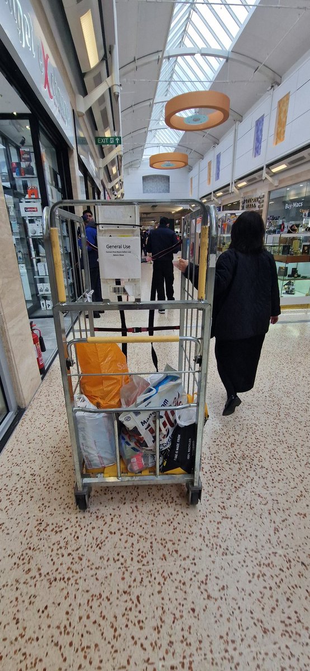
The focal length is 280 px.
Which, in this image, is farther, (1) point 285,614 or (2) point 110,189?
(2) point 110,189

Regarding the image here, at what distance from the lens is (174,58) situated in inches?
443

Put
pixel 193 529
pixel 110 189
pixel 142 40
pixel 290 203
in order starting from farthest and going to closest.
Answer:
pixel 110 189 > pixel 290 203 > pixel 142 40 > pixel 193 529

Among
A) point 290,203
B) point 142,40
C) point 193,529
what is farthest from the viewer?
point 290,203

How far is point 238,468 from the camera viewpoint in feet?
5.57

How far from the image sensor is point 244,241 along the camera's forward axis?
1768 millimetres

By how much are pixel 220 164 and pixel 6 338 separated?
1573 centimetres

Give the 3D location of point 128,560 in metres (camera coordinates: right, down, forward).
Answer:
(-0.11, 0.97, 1.22)

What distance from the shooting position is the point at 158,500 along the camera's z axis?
150 centimetres

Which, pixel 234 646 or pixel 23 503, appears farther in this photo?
pixel 23 503

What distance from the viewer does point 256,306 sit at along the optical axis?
6.05 feet

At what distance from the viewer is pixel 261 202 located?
11.0 metres

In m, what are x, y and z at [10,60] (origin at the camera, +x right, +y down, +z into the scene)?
(-1.06, -2.03, 2.08)

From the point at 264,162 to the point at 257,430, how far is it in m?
10.5

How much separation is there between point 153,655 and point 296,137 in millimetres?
10259

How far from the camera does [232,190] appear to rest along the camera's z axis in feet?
42.7

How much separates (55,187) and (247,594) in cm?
466

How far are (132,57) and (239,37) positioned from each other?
296cm

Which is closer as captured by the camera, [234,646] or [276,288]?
[234,646]

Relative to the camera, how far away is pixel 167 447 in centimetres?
142

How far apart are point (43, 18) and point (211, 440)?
164 inches

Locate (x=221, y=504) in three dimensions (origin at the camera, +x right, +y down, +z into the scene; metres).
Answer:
(0.35, 0.88, 1.47)

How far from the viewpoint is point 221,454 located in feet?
5.95
